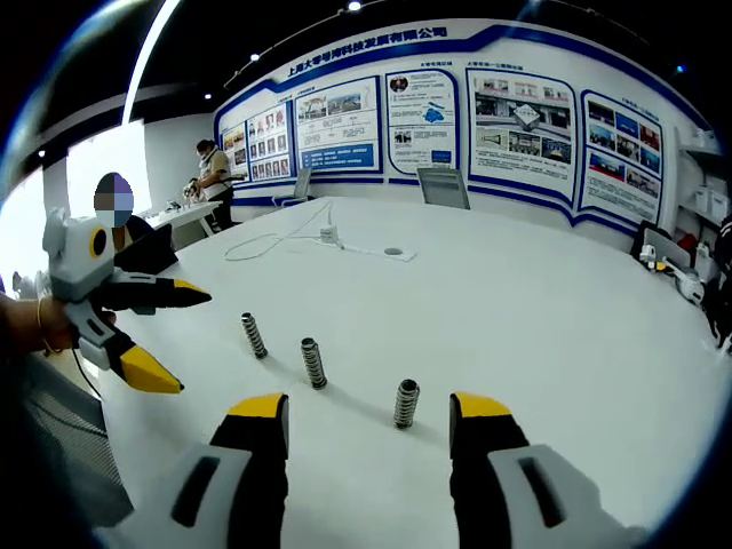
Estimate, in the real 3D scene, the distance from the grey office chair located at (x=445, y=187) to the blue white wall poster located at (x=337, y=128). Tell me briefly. Estimated: 154.5 cm.
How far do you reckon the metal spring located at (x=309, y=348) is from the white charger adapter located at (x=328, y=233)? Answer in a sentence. They're about 40.2 cm apart.
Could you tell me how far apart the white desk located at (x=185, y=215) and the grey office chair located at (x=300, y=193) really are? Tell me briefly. ~132.4 cm
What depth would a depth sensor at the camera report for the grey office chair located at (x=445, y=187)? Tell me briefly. Somewhere near 141.9 cm.
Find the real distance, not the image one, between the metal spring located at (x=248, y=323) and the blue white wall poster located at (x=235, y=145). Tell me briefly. Close to 435.0 cm.
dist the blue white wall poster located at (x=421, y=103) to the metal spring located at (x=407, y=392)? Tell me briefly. Estimated: 229.9 cm.
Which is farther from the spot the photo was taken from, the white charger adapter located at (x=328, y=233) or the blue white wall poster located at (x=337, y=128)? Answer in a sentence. I think the blue white wall poster.
